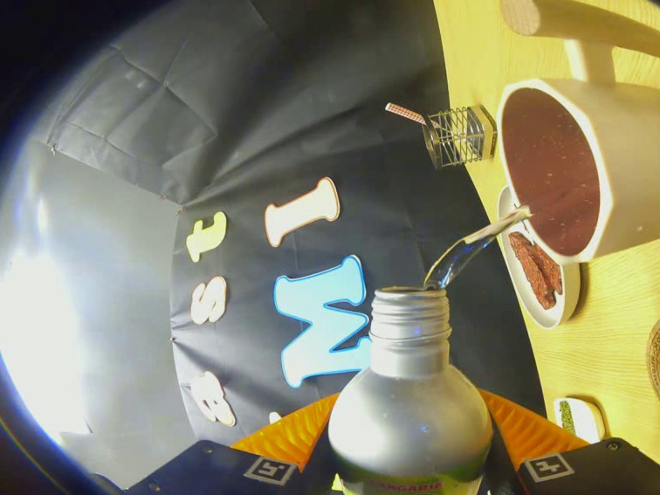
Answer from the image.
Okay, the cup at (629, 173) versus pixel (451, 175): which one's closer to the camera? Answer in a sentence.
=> Of the cup at (629, 173) and pixel (451, 175), the one in front from the camera's view is the cup at (629, 173).
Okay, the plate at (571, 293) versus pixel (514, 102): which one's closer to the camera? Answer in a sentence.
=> Of the plate at (571, 293) and pixel (514, 102), the one in front from the camera's view is pixel (514, 102).
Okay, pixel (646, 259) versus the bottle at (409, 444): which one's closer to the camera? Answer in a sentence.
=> Of pixel (646, 259) and the bottle at (409, 444), the one in front from the camera's view is the bottle at (409, 444).
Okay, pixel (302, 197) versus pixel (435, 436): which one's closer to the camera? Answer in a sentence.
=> Of pixel (302, 197) and pixel (435, 436), the one in front from the camera's view is pixel (435, 436).
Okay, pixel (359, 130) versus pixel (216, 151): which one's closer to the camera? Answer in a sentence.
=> Of pixel (359, 130) and pixel (216, 151), the one in front from the camera's view is pixel (359, 130).
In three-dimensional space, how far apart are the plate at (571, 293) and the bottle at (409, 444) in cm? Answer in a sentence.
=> The Euclidean distance from the plate at (571, 293) to the bottle at (409, 444) measures 20.7 cm.
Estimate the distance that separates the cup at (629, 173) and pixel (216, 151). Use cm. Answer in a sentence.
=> Between the cup at (629, 173) and pixel (216, 151), the distance is 122.2 cm.
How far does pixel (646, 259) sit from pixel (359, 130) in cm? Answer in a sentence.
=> Measured in 3D, the distance from pixel (359, 130) to pixel (646, 259) is 89.0 cm.
